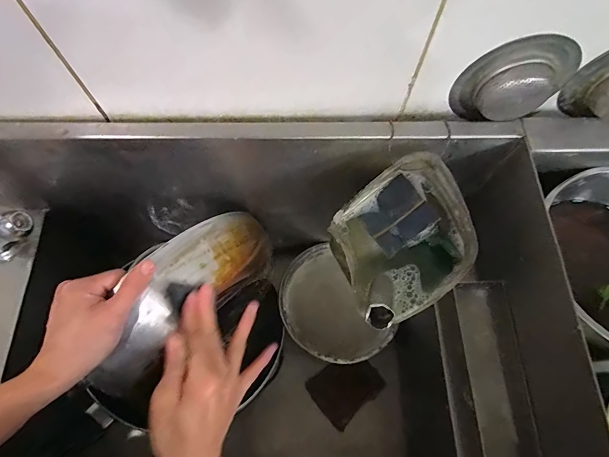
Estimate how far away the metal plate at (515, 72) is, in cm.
34.6
